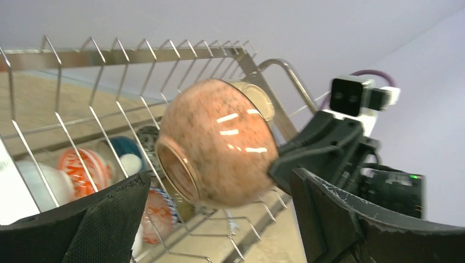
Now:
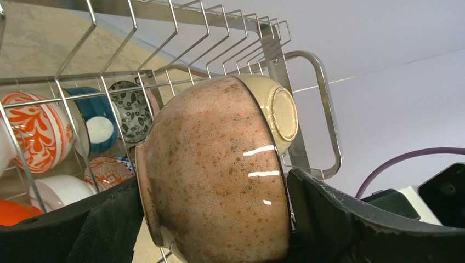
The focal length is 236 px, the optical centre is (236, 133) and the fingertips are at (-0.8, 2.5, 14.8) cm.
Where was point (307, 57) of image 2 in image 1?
[276, 63]
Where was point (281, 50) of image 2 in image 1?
[254, 64]
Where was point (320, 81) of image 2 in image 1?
[293, 80]
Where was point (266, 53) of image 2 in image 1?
[244, 69]
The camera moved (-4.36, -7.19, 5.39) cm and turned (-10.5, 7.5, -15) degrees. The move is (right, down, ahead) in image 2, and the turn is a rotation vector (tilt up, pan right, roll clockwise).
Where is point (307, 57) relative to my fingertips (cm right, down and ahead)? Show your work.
Match in image 1: (276, 63)
Lens distortion: small
With the camera's turn undone = (276, 63) rotated by (10.5, -7.5, 15) degrees = (270, 25)
Disparity in x = 270 - 307 = -37 px
Pixels from centre = 270 - 236 = 34 px
Depth = (focal length * move right - pixels from centre * move ahead) / disparity = (236 * (-4.36) - 34 * 5.39) / (-37) = (-1028.96 - 183.26) / (-37) = -1212.22 / (-37) = 32.8 cm
Right of the camera ~ 9.9 cm
Down from the camera ~ -10.7 cm
Offset = (right, down, depth) - fingertips = (9.9, -10.7, 32.8) - (-0.8, 2.5, 14.8) = (10.7, -13.2, 18.0) cm
Between the fingers? no
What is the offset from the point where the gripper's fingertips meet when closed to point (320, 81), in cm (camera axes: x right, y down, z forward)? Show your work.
Match in image 1: (293, 80)
Lens distortion: small
With the camera's turn undone = (293, 80) rotated by (10.5, -7.5, 15) degrees = (281, 48)
Disparity in x = 281 - 320 = -39 px
Pixels from centre = 281 - 236 = 45 px
Depth = (focal length * move right - pixels from centre * move ahead) / disparity = (236 * (-4.36) - 45 * 5.39) / (-39) = (-1028.96 - 242.55) / (-39) = -1271.51 / (-39) = 32.6 cm
Right of the camera ~ 11.7 cm
Down from the camera ~ -7.3 cm
Offset = (right, down, depth) - fingertips = (11.7, -7.3, 32.6) - (-0.8, 2.5, 14.8) = (12.5, -9.8, 17.8) cm
Between the fingers? no
